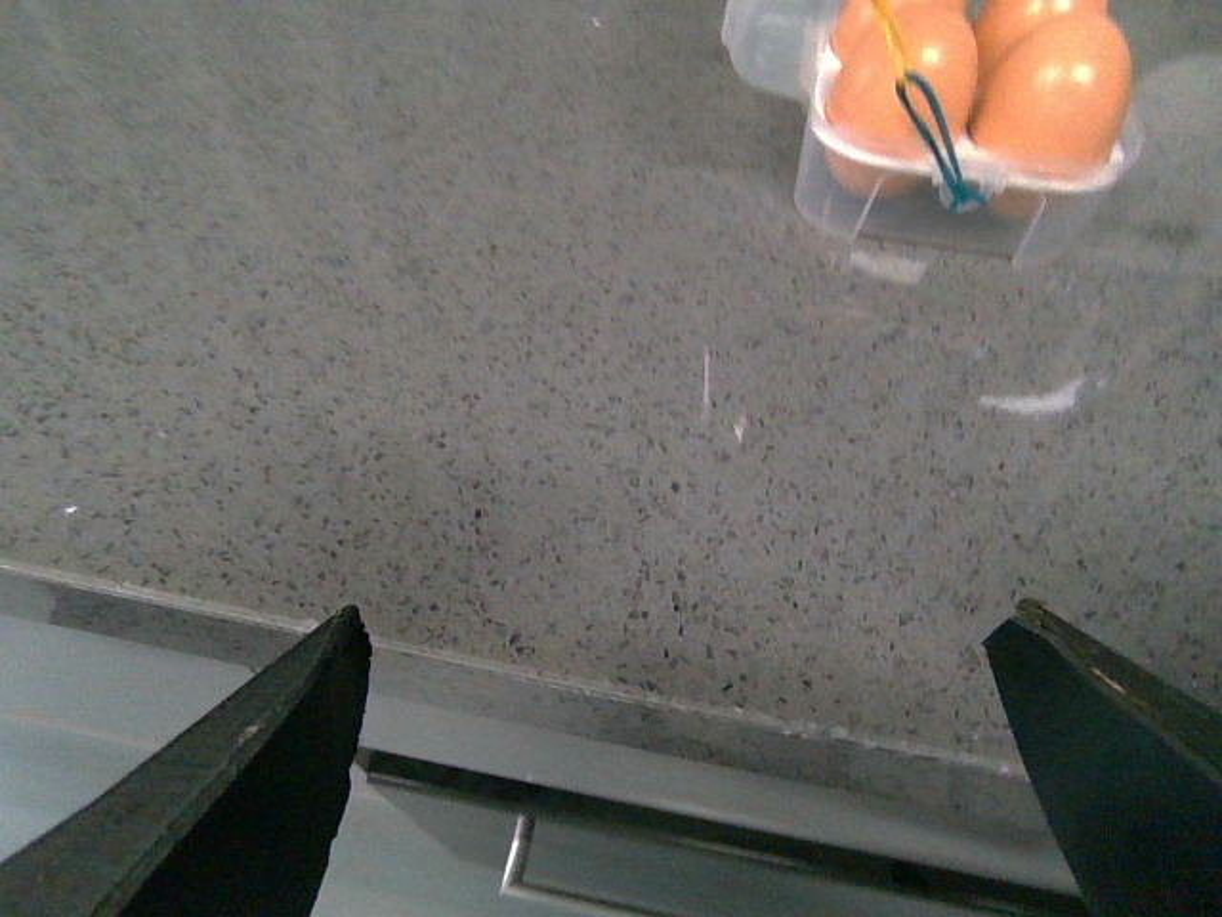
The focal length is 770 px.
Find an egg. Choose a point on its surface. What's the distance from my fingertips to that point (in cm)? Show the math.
Where the fingertips would meet: pixel (676, 631), depth ≈ 10.2 cm
Egg: pixel (1054, 104), depth ≈ 21.7 cm
Ahead = object depth - fingertip depth = 21.7 - 10.2 = 11.5 cm
Right of the fingertips ≈ 11.9 cm
Down from the fingertips ≈ -12.7 cm
Straight-line distance = sqrt(ahead^2 + right^2 + down^2) = sqrt(11.5^2 + 11.9^2 + (-12.7)^2) = 20.9 cm
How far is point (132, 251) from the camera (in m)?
0.246
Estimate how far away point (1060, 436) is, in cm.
20.8
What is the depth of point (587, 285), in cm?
23.9
